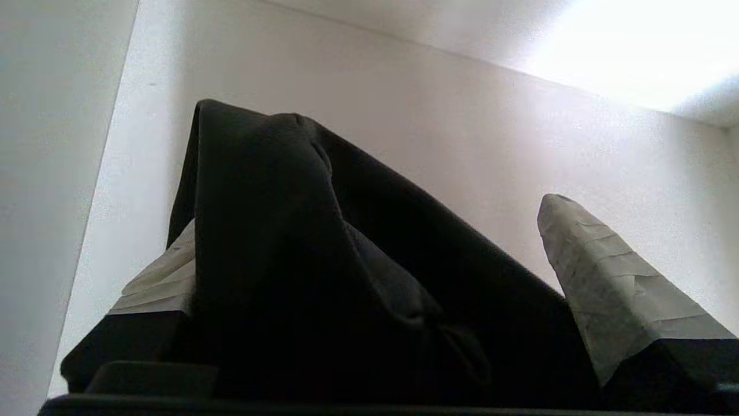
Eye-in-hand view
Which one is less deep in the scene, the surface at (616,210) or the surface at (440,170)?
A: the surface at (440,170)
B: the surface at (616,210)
A
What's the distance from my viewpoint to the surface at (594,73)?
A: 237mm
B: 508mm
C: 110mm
B
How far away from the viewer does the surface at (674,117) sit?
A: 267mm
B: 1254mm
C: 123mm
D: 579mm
D
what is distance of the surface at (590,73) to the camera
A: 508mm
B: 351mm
A
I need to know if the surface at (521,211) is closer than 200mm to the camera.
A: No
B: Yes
A
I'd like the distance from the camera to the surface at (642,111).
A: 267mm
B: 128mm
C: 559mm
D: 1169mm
C
